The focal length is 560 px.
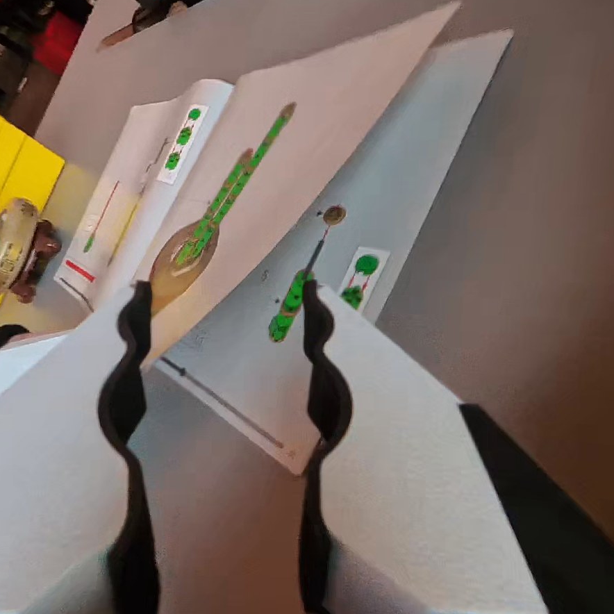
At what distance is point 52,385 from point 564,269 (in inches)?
5.43

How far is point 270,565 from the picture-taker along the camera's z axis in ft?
0.638

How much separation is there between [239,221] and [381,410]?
19.8 centimetres

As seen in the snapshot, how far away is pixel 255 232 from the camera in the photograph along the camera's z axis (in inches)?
10.15

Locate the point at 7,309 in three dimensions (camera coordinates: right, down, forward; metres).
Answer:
(-0.334, 0.002, 0.580)

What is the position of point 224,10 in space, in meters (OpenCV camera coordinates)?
(-0.066, -0.223, 0.429)

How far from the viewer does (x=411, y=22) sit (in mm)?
256

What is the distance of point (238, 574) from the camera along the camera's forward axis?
203 millimetres

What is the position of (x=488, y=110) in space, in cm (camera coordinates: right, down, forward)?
(6.0, -6.8, 20.8)

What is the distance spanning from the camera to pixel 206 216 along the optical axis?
0.310 meters

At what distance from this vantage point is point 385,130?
24.3cm

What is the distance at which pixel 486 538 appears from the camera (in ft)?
0.241

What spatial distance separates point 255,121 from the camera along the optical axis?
0.318 m

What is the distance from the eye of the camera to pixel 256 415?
9.06 inches

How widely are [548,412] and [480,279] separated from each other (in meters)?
0.048
